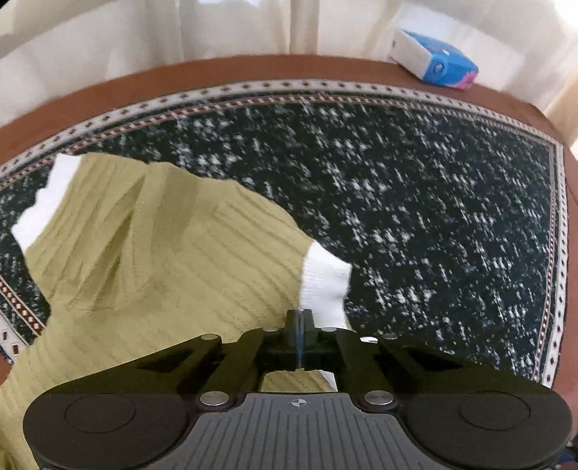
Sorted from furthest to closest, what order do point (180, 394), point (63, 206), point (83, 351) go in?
point (63, 206) → point (83, 351) → point (180, 394)

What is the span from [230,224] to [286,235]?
1.36 inches

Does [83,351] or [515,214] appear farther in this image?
[515,214]

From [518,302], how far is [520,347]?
0.133 ft

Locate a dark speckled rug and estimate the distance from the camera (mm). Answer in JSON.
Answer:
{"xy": [416, 190], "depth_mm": 222}

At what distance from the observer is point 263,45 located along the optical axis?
0.314 meters

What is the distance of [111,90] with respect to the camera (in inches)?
9.97

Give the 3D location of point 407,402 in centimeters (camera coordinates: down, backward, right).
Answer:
(3.9, -5.3, 2.8)

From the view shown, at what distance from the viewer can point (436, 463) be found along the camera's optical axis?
0.109 feet

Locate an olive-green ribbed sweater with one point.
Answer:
(154, 265)

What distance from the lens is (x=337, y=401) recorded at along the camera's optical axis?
2.30 inches

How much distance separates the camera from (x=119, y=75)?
283 millimetres

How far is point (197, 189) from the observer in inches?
6.79

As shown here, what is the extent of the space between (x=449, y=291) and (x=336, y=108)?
0.198 metres

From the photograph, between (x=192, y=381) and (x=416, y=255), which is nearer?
(x=192, y=381)

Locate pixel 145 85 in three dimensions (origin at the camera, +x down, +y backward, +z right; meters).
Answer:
(-0.174, -0.259, -0.165)

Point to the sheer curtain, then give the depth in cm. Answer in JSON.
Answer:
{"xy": [210, 28], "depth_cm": 27.1}

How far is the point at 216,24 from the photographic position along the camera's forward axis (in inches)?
10.58

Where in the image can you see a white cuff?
(324,279)

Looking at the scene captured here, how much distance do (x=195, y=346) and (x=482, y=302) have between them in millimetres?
206

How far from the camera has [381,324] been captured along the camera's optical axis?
16.2 centimetres
